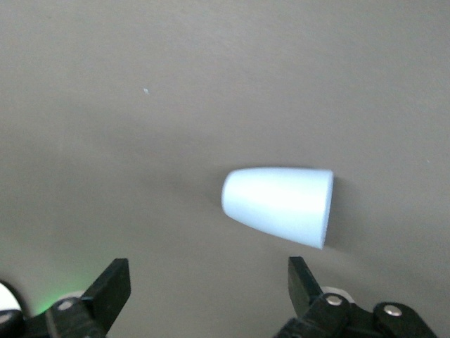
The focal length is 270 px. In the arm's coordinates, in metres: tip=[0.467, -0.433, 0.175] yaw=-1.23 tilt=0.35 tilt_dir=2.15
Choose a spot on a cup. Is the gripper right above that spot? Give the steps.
Cup: at (280, 204)
Going straight down, the gripper lands at: (260, 210)
Gap right in the picture ~ 0.022 m
Gap up in the picture ~ 0.009 m
Picture right, in the arm's axes = (cos(yaw), sin(yaw)) = (cos(-1.23), sin(-1.23)) = (0.334, -0.942)
Picture up, in the arm's axes = (-sin(yaw), cos(yaw)) = (0.942, 0.334)
Move = gap right * picture right + gap up * picture up = 0.022 * (0.334, -0.942) + 0.009 * (0.942, 0.334) = (0.016, -0.018) m
Target = tip + move = (0.467, -0.433) + (0.016, -0.018) = (0.483, -0.451) m
Distance to move = sqrt(0.016**2 + (-0.018)**2) = 0.024 m
Lined up (within 0.02 m)? 0.024 >= 0.02, so no
